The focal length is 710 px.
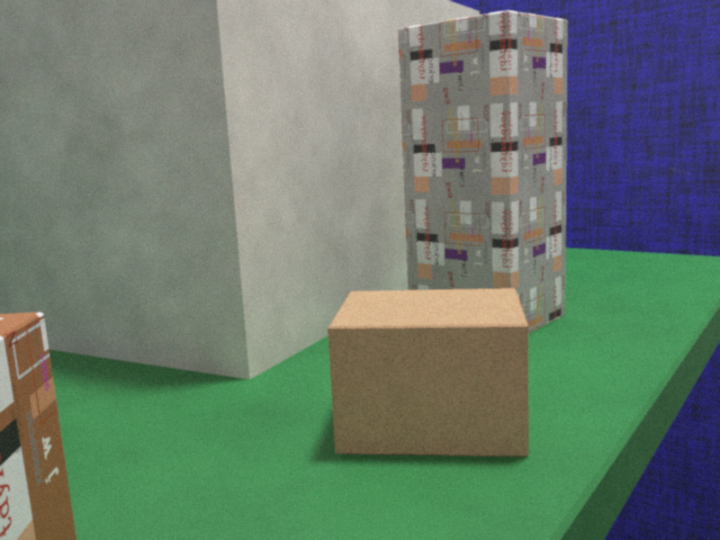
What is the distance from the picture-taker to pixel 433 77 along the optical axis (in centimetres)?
39.8

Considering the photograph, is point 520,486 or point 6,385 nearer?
point 6,385

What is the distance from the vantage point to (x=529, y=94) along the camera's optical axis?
38.5 cm

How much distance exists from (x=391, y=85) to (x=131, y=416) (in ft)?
0.94

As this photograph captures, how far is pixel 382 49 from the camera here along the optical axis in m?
0.48

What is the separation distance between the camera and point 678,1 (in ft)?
2.85

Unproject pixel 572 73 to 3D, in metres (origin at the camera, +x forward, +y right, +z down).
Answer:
(0.959, 0.289, -0.267)

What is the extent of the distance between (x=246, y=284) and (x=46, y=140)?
14.8cm

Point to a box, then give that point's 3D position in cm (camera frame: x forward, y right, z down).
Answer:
(430, 373), at (26.1, 2.6, 3.8)

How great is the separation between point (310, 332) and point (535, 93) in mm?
185

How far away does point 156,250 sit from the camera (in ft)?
1.23

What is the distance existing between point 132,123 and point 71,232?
8.1cm

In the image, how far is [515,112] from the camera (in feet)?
1.23

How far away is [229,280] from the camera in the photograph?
1.163ft

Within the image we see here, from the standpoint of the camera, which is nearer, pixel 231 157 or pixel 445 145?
pixel 231 157

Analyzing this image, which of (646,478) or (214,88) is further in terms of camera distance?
(646,478)

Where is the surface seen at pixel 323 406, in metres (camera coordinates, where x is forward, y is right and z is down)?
(0.322, -0.017, 0.062)

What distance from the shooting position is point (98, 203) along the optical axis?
38.6 centimetres
